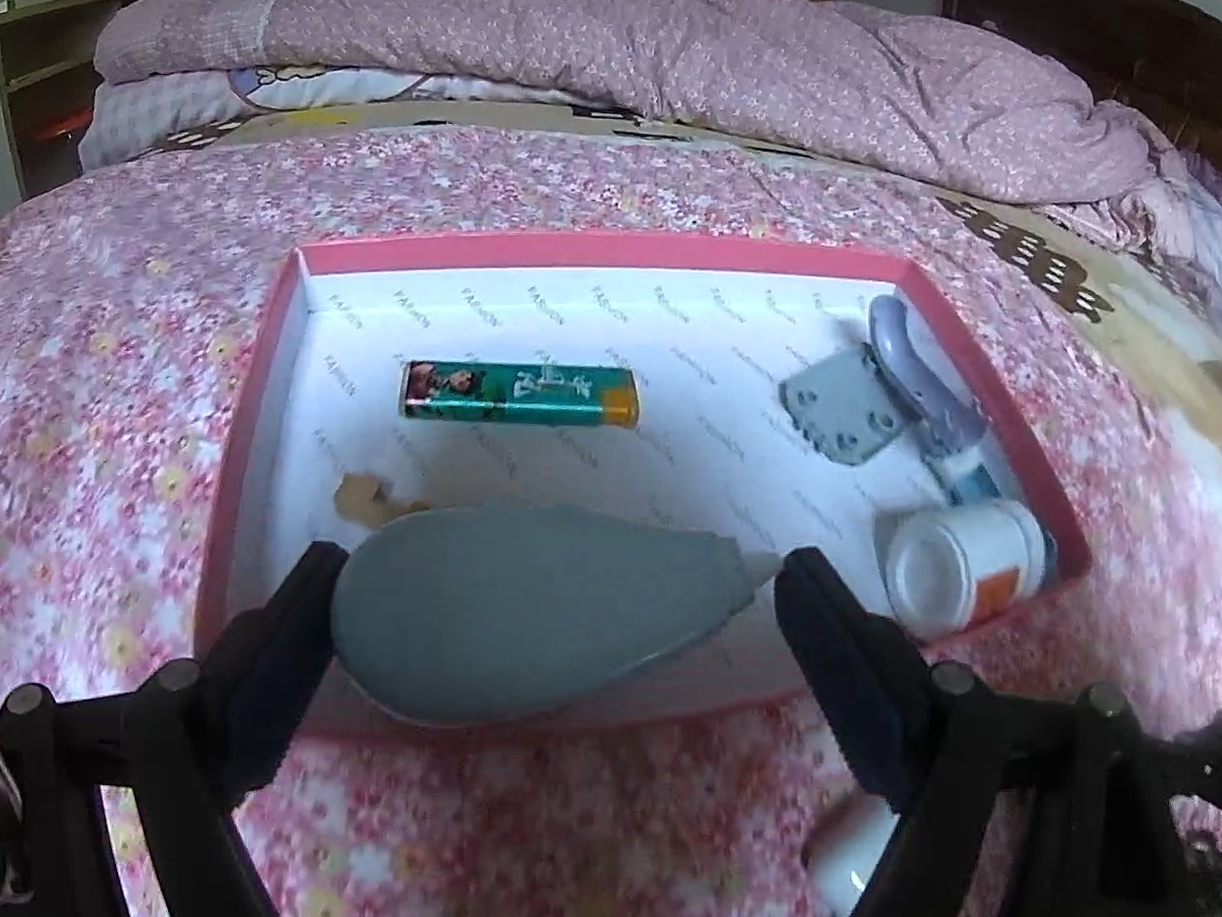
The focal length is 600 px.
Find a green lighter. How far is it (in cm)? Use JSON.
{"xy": [520, 393], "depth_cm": 20.1}
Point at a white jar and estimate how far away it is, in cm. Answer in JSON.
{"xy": [966, 565], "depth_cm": 13.9}
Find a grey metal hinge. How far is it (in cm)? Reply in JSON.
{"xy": [841, 408], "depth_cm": 21.9}
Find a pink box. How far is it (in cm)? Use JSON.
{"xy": [258, 403], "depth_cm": 17.5}
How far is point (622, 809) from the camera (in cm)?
12.8
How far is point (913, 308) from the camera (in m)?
0.257
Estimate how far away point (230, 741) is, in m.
0.063
